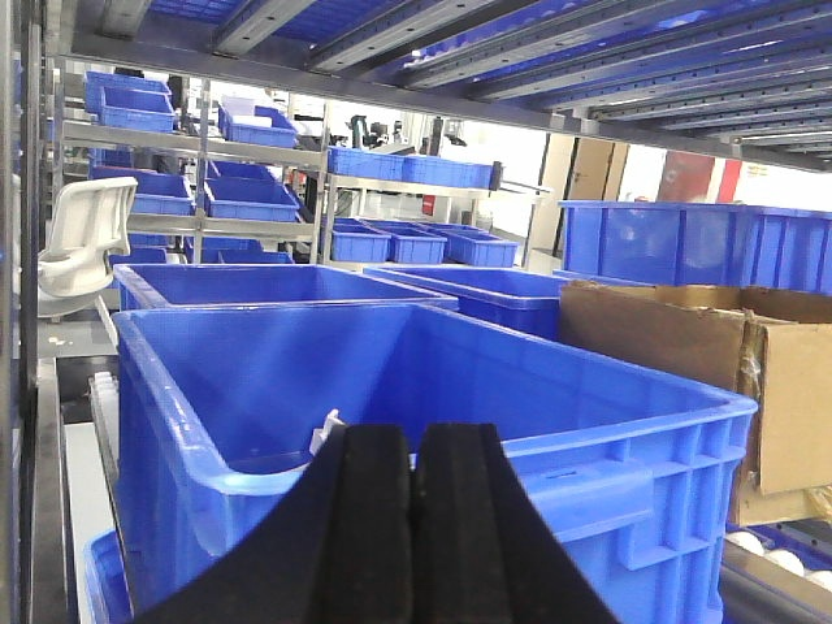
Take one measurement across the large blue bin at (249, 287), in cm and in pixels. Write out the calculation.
Real size ≈ 38.3 cm
Edges: (120, 287), (414, 287)
Size in the image = 414 - 120 = 294 px
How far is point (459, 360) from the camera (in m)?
0.628
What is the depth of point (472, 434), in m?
0.113
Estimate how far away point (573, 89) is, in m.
1.185
